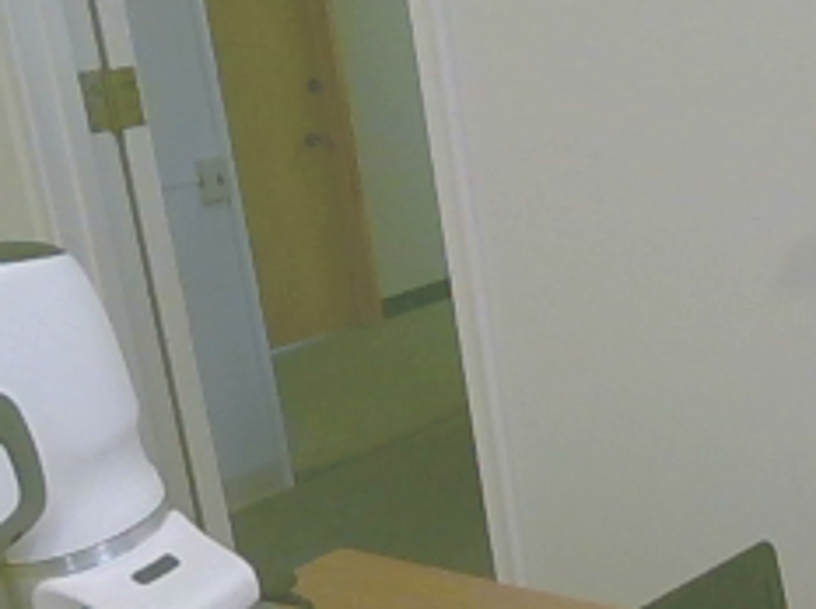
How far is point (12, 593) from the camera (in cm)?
60.1
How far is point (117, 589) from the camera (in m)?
0.59
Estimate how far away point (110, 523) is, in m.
0.60
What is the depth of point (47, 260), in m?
0.58
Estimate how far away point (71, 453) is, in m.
0.58
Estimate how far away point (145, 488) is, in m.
0.62
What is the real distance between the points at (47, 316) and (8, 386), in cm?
3.3
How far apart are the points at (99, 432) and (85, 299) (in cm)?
5.7
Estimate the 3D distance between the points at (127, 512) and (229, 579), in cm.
5.4
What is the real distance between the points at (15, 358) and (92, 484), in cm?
6.6
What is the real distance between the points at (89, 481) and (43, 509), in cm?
3.2
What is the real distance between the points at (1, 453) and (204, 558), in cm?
10.6
